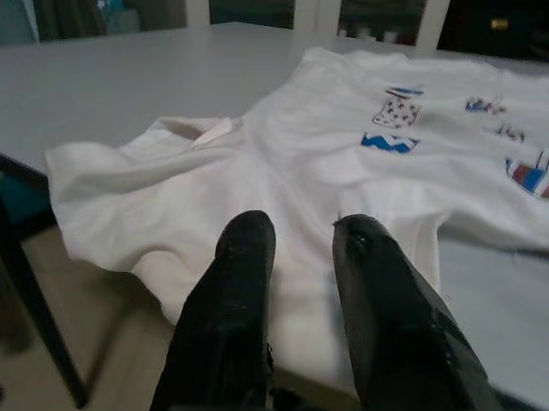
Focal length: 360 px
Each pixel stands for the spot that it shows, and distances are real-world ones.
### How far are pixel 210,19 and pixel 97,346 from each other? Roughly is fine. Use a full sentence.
The distance from pixel 210,19 to pixel 97,346 is 974mm.

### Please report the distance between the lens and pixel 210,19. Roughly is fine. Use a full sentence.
The photo places pixel 210,19 at a depth of 1047mm.

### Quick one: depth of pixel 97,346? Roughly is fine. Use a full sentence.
The camera's distance to pixel 97,346 comes out to 914mm.

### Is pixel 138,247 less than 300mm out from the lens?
Yes.

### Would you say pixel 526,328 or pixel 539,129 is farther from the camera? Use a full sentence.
Seen from the camera, of pixel 526,328 and pixel 539,129 the further one is pixel 539,129.

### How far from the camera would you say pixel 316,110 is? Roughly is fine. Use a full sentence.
Pixel 316,110 is at a depth of 305mm.

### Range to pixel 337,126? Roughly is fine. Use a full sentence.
From the lens, pixel 337,126 is about 278mm away.

